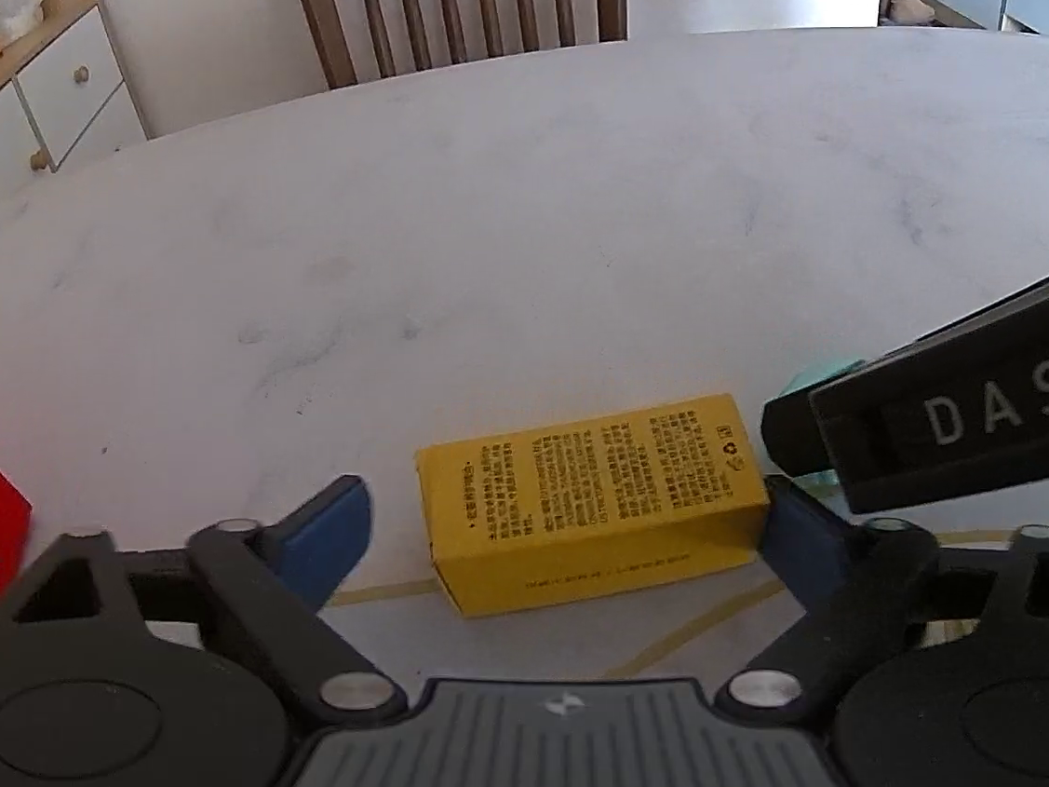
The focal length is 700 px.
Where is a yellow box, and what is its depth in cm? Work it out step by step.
Location: (639, 498)
Endpoints: (429, 537), (760, 476)
Span in the image = √((760 - 429)² + (537 - 476)²) = 337 px
Physical span ≈ 6.9 cm
Distance = focal length × physical span / span in the image = 700 × 6.9 / 337 = 14.3 cm
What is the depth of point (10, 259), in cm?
29.8
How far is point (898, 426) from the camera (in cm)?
10.5
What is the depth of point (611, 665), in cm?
14.1
